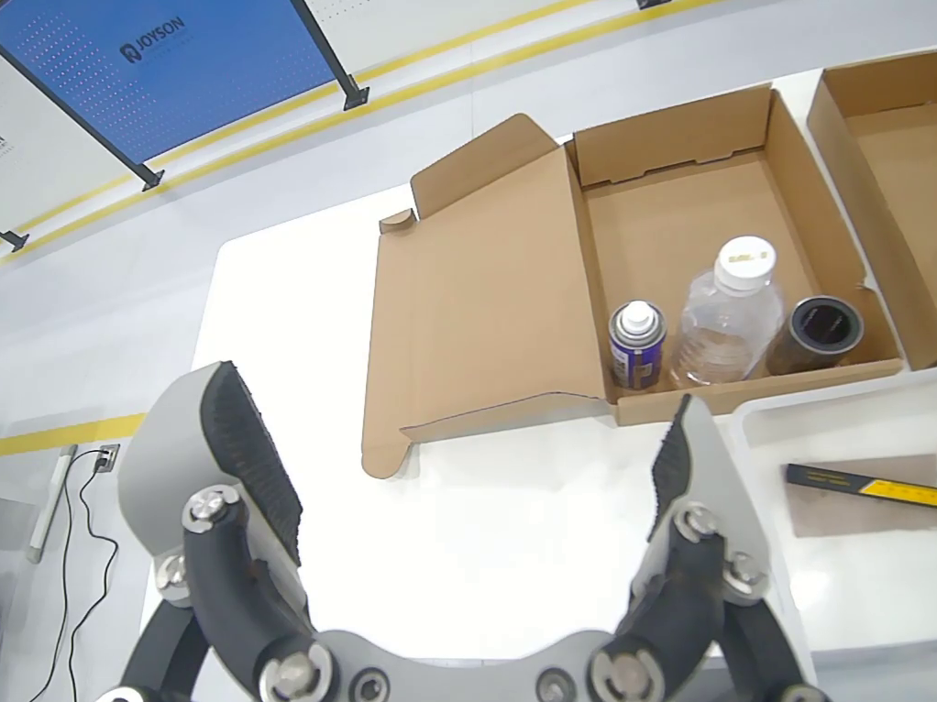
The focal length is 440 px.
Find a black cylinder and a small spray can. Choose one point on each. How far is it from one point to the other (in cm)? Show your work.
Black cylinder: pixel (823, 335), depth ≈ 33.6 cm
Small spray can: pixel (636, 343), depth ≈ 34.6 cm
Offset across the image ≈ 14.8 cm
Depth offset = 34.6 − 33.6 = 1.0 cm
Straight-line distance = √(offset across the image² + depth offset²) = √(14.8² + 1.0²) = 14.8 cm
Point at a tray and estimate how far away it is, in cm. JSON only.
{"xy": [883, 571], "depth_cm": 31.4}
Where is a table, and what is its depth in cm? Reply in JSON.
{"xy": [490, 552], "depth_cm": 41.1}
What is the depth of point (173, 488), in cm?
8.7
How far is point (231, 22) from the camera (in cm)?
194.3
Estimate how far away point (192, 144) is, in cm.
250.6
